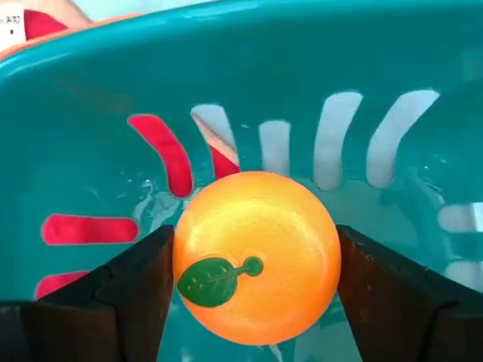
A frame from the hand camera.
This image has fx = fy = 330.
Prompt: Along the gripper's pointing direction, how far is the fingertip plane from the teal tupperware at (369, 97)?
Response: 26 mm

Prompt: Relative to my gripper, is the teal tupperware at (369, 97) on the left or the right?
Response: Right

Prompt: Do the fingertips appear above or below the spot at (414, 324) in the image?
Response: Above

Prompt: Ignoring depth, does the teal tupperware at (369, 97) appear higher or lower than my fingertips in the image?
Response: Higher

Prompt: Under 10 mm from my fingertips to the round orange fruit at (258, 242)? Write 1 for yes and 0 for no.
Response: 0

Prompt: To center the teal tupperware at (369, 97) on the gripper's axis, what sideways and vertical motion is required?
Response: 42 mm right, 45 mm up

